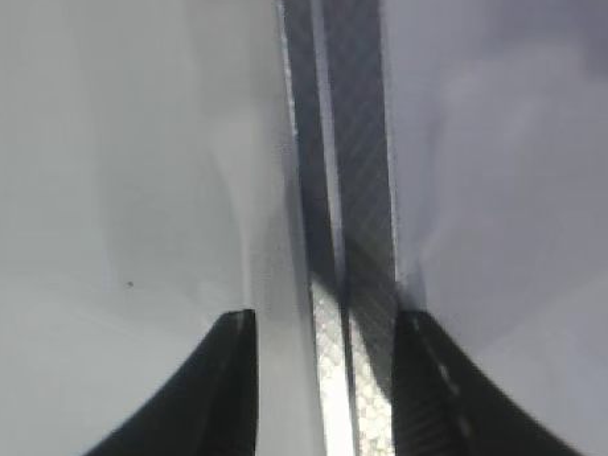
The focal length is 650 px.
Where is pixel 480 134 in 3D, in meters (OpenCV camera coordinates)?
(0.034, -0.018, 0.123)

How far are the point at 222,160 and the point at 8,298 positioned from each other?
0.053 meters

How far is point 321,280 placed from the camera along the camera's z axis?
0.410 ft

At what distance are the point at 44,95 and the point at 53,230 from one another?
0.026 m

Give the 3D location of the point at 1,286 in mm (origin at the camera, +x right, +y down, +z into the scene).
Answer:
(-60, 11, 131)

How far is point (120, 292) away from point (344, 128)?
5.6cm

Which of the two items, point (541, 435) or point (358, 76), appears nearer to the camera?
point (541, 435)

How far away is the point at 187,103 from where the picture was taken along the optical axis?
11.9cm

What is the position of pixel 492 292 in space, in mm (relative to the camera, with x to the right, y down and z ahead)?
(39, 13, 135)

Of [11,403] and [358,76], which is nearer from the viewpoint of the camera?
[358,76]

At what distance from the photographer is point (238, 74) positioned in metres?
0.113

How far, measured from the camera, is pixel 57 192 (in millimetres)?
125

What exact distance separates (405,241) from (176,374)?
0.172 feet

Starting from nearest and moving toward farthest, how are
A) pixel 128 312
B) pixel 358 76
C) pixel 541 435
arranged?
pixel 541 435, pixel 358 76, pixel 128 312

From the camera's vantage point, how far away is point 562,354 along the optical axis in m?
0.140

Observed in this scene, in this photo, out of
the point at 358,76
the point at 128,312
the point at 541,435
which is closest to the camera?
the point at 541,435

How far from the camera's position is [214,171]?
121mm

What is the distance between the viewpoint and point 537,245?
0.131m

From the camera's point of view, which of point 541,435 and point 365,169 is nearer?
point 541,435

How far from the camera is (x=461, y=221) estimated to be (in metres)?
0.129

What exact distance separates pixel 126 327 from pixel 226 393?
5.2 cm

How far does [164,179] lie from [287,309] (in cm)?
3.5

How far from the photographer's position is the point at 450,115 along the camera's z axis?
0.121 m
